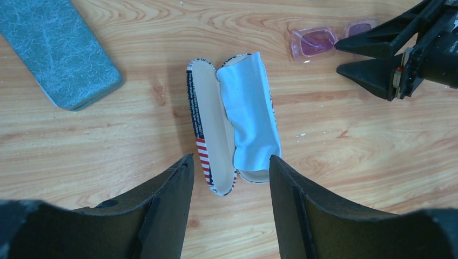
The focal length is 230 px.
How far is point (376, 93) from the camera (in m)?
0.333
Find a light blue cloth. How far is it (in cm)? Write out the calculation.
Location: (242, 77)
Endpoints: (239, 62), (259, 170)
Span in the image = √((259 − 239)² + (170 − 62)²) = 110 px
Physical span ≈ 13.5 cm
Distance from the camera = focal length × physical span / span in the image = 230 × 13.5 / 110 = 28.2 cm
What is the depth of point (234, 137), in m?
0.303
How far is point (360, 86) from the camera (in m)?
0.379
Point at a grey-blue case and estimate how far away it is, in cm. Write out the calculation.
Location: (45, 29)
Endpoints: (27, 67), (86, 24)
Span in the image = √((86 − 27)² + (67 − 24)²) = 73 px
Physical span ≈ 6.7 cm
Distance from the camera = focal length × physical span / span in the image = 230 × 6.7 / 73 = 21.1 cm
